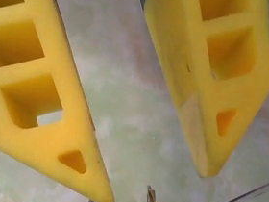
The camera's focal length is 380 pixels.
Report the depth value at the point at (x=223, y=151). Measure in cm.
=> 8.5 centimeters
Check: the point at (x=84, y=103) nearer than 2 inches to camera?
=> no
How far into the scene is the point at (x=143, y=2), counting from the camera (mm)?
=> 127 millimeters
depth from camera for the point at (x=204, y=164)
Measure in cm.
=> 8.8 centimeters
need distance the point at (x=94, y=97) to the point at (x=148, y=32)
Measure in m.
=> 0.081 meters
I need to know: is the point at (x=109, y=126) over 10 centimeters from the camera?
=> yes
